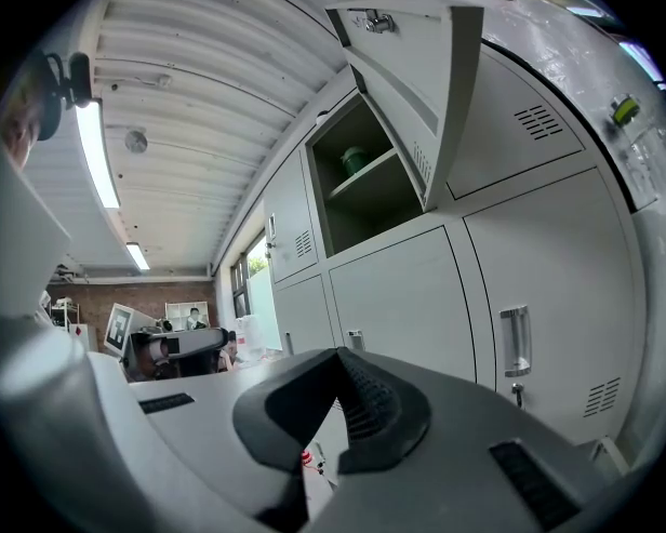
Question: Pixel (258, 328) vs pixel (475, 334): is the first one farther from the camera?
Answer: yes

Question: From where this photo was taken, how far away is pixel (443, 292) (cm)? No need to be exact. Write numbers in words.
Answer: twenty-two centimetres

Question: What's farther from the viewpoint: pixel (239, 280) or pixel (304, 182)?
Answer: pixel (239, 280)

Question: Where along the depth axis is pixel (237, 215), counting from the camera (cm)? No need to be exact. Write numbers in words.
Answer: two hundred thirteen centimetres

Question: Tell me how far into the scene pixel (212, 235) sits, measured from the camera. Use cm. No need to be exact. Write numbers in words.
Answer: two hundred sixty-seven centimetres

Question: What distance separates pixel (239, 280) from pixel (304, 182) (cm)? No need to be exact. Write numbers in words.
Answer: three hundred forty-nine centimetres

